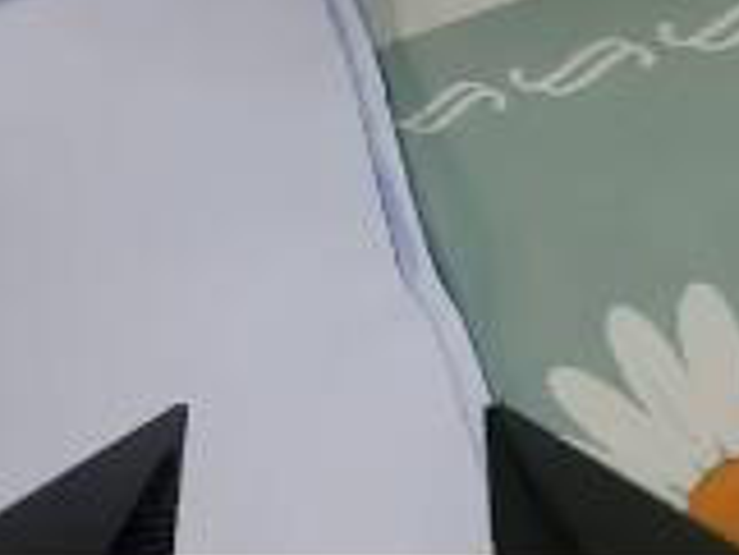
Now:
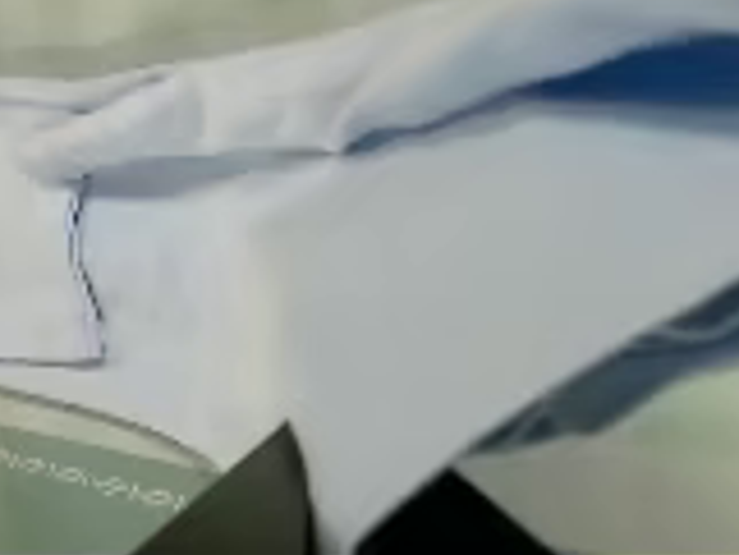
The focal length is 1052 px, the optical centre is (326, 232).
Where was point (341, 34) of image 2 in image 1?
out of view
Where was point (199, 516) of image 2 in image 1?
on the gripper
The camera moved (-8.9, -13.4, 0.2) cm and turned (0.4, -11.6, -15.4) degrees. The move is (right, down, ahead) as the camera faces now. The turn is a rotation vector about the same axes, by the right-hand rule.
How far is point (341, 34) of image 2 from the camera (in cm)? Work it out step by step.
Match in image 1: out of view, so can't triangulate
Depth ≈ 37.8 cm
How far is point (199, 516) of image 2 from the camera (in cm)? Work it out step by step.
Match in image 1: it moves with the camera, so can't triangulate
Depth ≈ 14.1 cm
